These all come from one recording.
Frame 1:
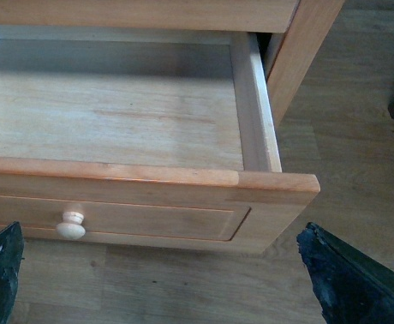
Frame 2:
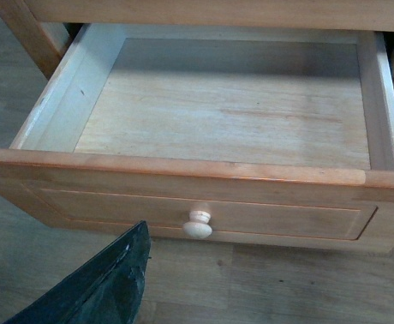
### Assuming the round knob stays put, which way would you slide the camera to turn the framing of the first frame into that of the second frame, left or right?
left

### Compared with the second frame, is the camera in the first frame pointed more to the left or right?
right

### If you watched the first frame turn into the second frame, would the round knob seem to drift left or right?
right

